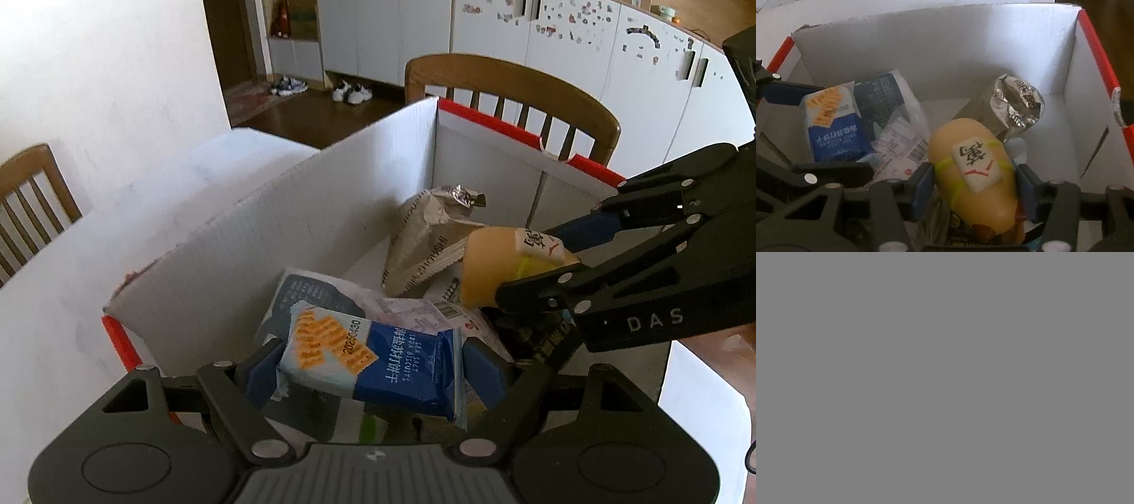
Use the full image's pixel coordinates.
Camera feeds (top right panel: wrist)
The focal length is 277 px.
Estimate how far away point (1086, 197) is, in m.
0.092
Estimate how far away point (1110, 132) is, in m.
0.161
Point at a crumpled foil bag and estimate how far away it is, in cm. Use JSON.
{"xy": [1016, 100], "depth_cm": 20.4}
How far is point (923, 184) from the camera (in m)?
0.116
